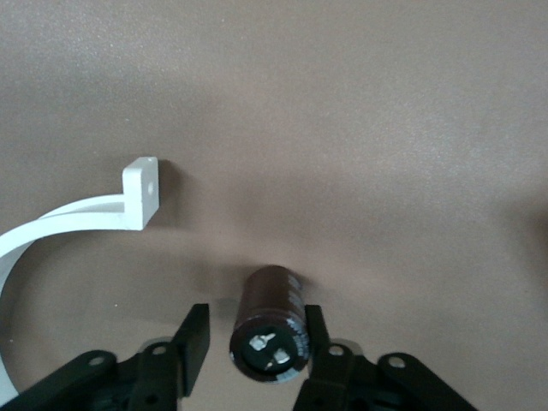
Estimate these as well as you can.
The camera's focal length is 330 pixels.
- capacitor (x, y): (269, 323)
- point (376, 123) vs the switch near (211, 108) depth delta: Switch not found
